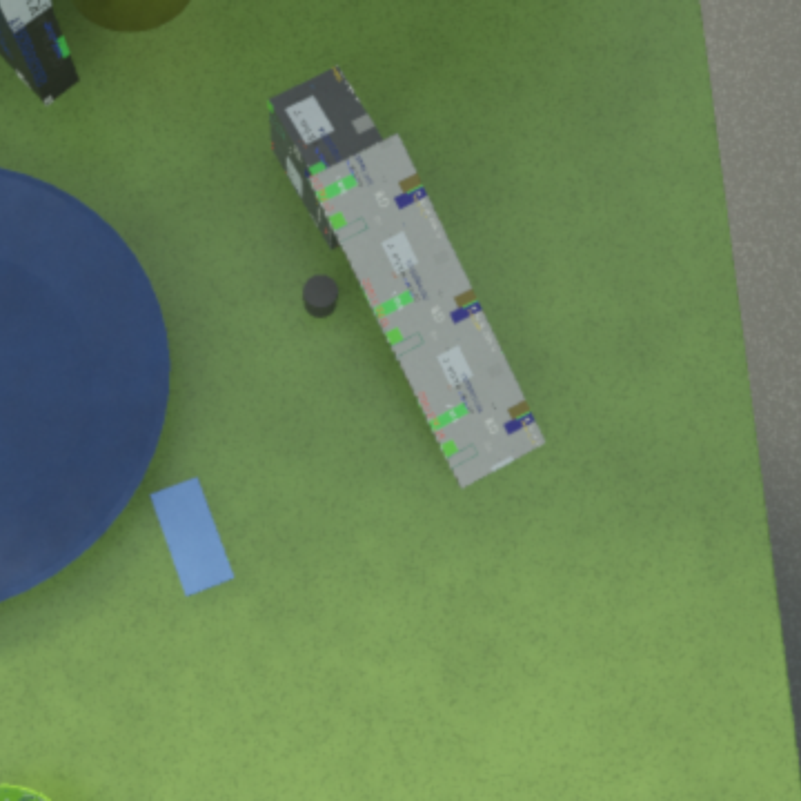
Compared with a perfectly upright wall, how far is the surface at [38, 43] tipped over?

0 deg.

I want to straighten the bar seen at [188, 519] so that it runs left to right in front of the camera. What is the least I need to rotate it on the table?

68 deg.

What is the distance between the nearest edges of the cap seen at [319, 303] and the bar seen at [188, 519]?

0.122 m.

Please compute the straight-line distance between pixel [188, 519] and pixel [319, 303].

0.149 m.

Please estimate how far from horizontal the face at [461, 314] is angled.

20 deg.

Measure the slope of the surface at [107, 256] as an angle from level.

29 deg.

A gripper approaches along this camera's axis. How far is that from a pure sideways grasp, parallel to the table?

75 deg.

